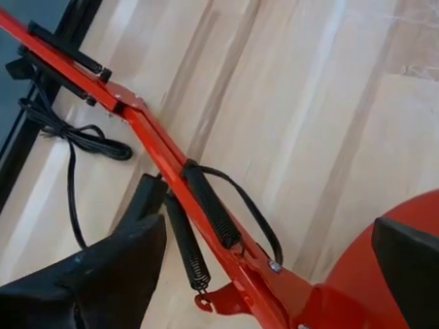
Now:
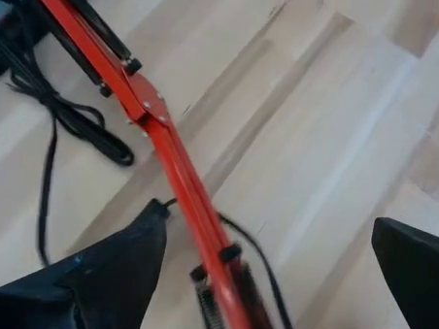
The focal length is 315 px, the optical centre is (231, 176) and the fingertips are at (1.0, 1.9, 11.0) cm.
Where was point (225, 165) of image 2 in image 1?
[204, 129]
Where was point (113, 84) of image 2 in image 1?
[94, 93]
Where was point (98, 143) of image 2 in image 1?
[104, 150]
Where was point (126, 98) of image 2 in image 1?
[103, 98]
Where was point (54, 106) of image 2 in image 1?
[69, 135]
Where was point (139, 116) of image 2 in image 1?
[113, 107]
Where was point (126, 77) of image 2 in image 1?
[101, 83]
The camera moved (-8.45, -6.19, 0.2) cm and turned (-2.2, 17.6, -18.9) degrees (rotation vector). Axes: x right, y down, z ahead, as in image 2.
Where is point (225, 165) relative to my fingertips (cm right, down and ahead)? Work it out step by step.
In image 1: (204, 129)
Lens distortion: small
With the camera's turn undone = (204, 129) rotated by (2.2, -17.6, 18.9) degrees = (123, 90)
Disparity in x = 123 - 225 = -102 px
Pixels from centre = 123 - 231 = -108 px
Depth = (focal length × move right - pixels from centre × move ahead) / disparity = (315 × (-8.45) - (-108) × 0.2) / (-102) = (-2661.75 - (-21.6)) / (-102) = -2640.15 / (-102) = 25.9 cm
Right of the camera = (x - centre x) × depth / focal length = (225 - 231) × 25.9 / 315 = -0.5 cm
Down from the camera = (y - centre y) × depth / focal length = (165 - 176) × 25.9 / 315 = -0.9 cm
From the fingertips = (right, down, depth) - fingertips = (-0.5, -0.9, 25.9) - (1.0, 1.9, 11.0) = (-1.5, -2.8, 14.9) cm
Would closing now pinch that exact spot? no
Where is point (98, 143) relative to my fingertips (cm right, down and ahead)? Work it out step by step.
In image 1: (104, 150)
Lens distortion: small
With the camera's turn undone = (104, 150) rotated by (2.2, -17.6, 18.9) degrees = (-6, 66)
Disparity in x = -6 - 98 = -104 px
Pixels from centre = -6 - 231 = -237 px
Depth = (focal length × move right - pixels from centre × move ahead) / disparity = (315 × (-8.45) - (-237) × 0.2) / (-104) = (-2661.75 - (-47.4)) / (-104) = -2614.35 / (-104) = 25.1 cm
Right of the camera = (x - centre x) × depth / focal length = (98 - 231) × 25.1 / 315 = -10.6 cm
Down from the camera = (y - centre y) × depth / focal length = (143 - 176) × 25.1 / 315 = -2.6 cm
From the fingertips = (right, down, depth) - fingertips = (-10.6, -2.6, 25.1) - (1.0, 1.9, 11.0) = (-11.6, -4.5, 14.1) cm
Would closing now pinch that exact spot? no
